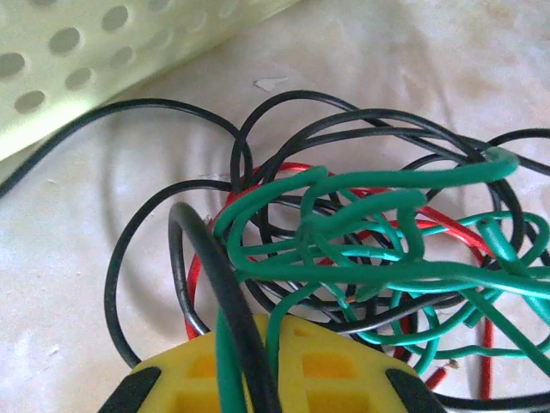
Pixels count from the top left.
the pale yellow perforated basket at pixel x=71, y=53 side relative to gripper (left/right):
left
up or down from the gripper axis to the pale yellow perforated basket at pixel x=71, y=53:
up
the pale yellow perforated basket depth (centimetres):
9
